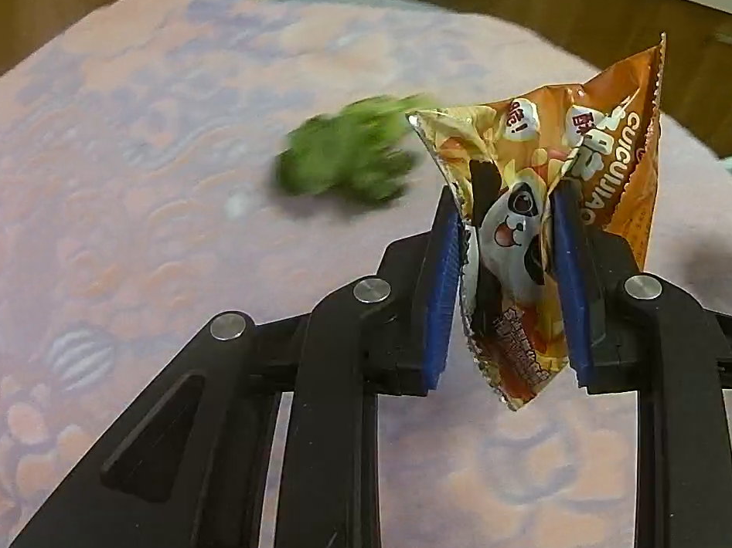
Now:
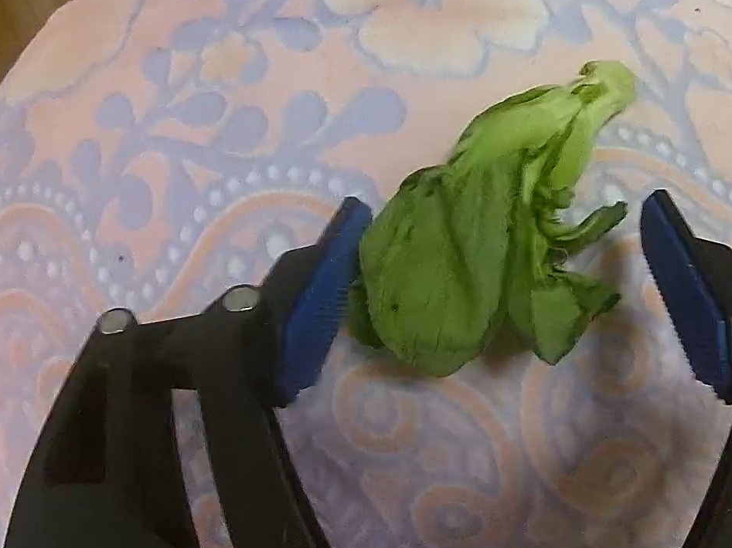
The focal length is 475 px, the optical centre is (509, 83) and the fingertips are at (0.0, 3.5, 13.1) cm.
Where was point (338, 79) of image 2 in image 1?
[281, 82]
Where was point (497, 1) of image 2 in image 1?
[373, 59]
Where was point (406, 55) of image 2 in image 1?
[319, 77]
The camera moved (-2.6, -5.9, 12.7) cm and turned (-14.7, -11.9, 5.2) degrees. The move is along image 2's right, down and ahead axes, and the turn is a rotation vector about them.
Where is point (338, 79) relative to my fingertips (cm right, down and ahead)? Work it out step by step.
Same point in image 1: (281, 82)
Lens distortion: noticeable, but triangulation still works here
Without the rotation = (281, 82) rotated by (14.7, 11.9, -5.2) degrees = (384, -22)
Parallax in y = -22 - 79 = -101 px
Pixels from centre = -22 - 83 = -105 px
Depth = (focal length * move down - pixels from centre * move ahead) / parallax = (475 * (-5.9) - (-105) * 12.7) / (-101) = (-2802.5 - (-1333.5)) / (-101) = -1469 / (-101) = 14.5 cm
Right of the camera: about -5.5 cm
Down from the camera: about -0.1 cm
Offset = (right, down, depth) - fingertips = (-5.5, -0.1, 14.5) - (0.0, 3.5, 13.1) = (-5.5, -3.6, 1.4) cm
Is that point where the fingertips would close? no
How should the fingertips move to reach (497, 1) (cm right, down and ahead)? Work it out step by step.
Same point in image 1: (373, 59)
Lens distortion: small
Without the rotation = (373, 59) rotated by (14.7, 11.9, -5.2) degrees = (465, -56)
Parallax in y = -56 - 1 = -57 px
Pixels from centre = -56 - 83 = -139 px
Depth = (focal length * move down - pixels from centre * move ahead) / parallax = (475 * (-5.9) - (-139) * 12.7) / (-57) = (-2802.5 - (-1765.3)) / (-57) = -1037.2 / (-57) = 18.2 cm
Right of the camera = (x - centre x) * depth / focal length = (497 - 509) * 18.2 / 475 = -0.5 cm
Down from the camera = (y - centre y) * depth / focal length = (1 - 83) * 18.2 / 475 = -3.1 cm
Offset = (right, down, depth) - fingertips = (-0.5, -3.1, 18.2) - (0.0, 3.5, 13.1) = (-0.5, -6.6, 5.1) cm
Is that point where the fingertips would close? no
